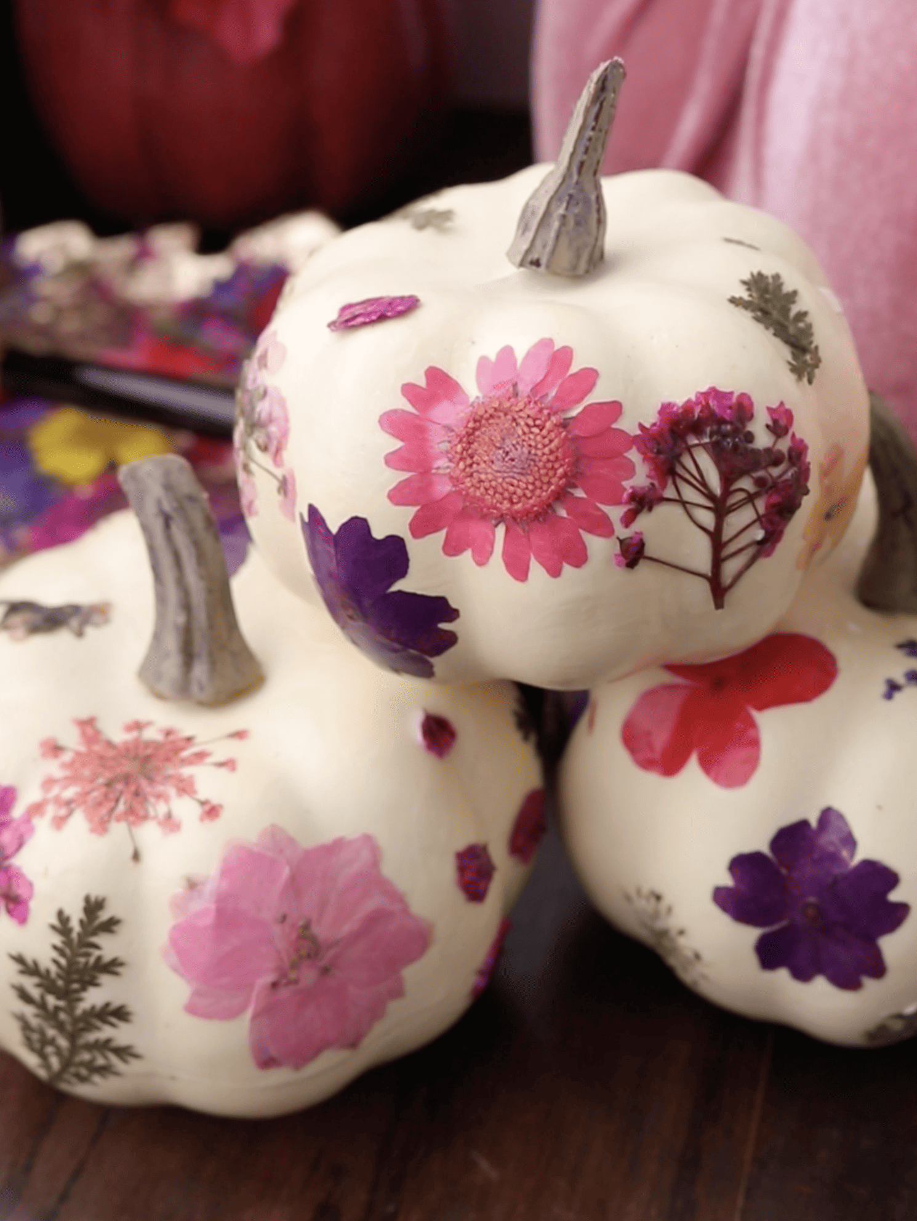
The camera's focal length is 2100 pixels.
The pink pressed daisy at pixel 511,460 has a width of 0.034 m.
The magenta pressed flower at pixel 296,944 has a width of 0.039 m.
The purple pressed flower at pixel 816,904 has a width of 0.027 m.
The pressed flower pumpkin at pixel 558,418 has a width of 0.086 m.
